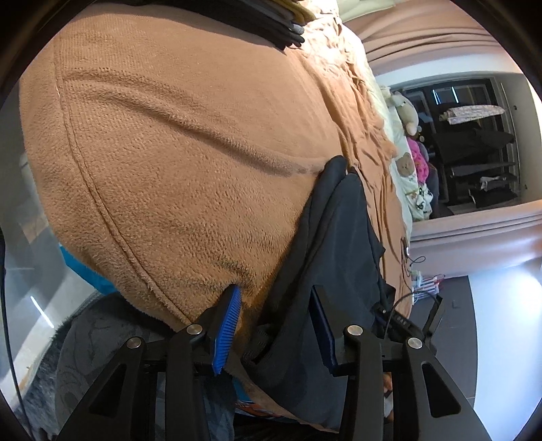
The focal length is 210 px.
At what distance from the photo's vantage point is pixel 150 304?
0.256 ft

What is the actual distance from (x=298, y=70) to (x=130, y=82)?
286 mm

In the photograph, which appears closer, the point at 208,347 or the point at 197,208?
the point at 208,347

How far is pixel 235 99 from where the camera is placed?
0.118m

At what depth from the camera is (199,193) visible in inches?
3.61

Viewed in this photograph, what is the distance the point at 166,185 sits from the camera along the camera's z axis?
79 millimetres

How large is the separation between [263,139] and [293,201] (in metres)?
0.051

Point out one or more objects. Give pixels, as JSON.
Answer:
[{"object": "grey rug", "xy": [84, 339]}]

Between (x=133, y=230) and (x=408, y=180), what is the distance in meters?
1.871

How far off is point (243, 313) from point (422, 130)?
241.3cm

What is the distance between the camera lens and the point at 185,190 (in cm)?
8.6

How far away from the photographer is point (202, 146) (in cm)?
9.4

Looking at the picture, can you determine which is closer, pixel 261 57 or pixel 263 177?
pixel 263 177

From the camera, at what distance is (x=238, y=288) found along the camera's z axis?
0.354ft

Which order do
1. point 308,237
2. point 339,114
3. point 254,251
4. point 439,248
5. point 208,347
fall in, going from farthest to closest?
point 439,248
point 339,114
point 308,237
point 254,251
point 208,347

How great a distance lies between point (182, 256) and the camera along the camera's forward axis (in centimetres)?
8.4

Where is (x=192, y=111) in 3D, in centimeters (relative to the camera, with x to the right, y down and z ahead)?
(-4.1, -6.4, 8.9)

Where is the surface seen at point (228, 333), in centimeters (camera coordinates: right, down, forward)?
(-1.9, 4.3, 8.2)
